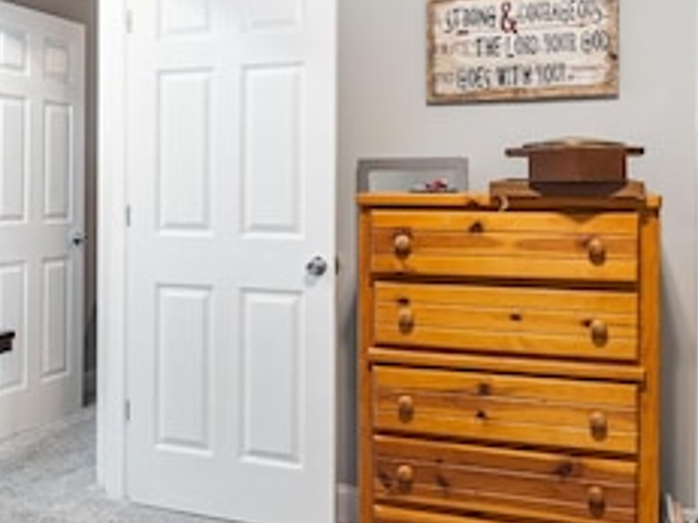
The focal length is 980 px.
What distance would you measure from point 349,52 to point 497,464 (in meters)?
1.53

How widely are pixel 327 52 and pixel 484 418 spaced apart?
1.30 metres

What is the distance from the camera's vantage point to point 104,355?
3.71 meters

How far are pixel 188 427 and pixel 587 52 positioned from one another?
1894mm

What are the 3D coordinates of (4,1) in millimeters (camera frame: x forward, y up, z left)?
(4551, 1258, 1668)

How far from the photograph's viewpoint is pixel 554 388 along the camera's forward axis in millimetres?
2758

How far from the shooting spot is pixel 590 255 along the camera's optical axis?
2.69 meters

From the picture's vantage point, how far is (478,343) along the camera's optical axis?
2.82m

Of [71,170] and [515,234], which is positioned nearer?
[515,234]

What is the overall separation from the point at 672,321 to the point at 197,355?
5.26 feet

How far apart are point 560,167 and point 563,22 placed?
0.75 m

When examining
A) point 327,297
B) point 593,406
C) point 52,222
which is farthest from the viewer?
point 52,222

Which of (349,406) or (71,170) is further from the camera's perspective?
(71,170)

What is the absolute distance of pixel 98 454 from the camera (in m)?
3.84

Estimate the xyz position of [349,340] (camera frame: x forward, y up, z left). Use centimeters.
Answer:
(352, -27, 1)

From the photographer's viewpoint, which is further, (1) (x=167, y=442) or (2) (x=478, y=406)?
(1) (x=167, y=442)

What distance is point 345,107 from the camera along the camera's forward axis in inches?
138

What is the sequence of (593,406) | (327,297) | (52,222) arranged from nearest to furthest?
(593,406) < (327,297) < (52,222)

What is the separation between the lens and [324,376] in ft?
11.1

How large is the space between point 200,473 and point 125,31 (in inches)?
64.6

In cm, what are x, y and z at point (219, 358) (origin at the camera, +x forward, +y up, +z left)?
(349, -34, 47)

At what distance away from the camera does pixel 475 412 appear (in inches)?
112

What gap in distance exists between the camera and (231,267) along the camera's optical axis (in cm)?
345
